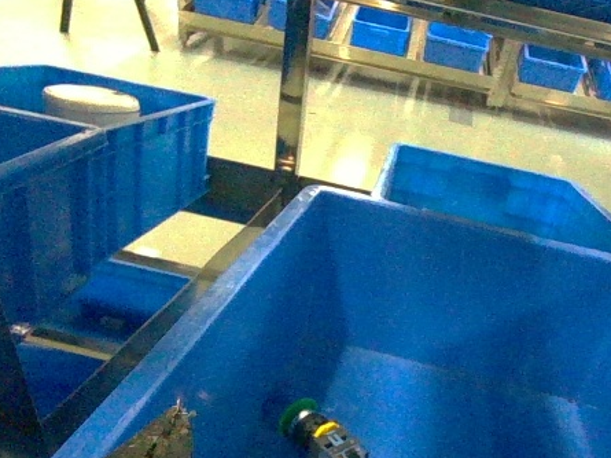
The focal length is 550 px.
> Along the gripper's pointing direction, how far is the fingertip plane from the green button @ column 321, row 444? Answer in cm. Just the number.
23.5
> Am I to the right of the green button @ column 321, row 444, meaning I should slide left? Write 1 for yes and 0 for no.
1
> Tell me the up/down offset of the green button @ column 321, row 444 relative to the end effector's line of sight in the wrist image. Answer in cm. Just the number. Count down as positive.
23.7
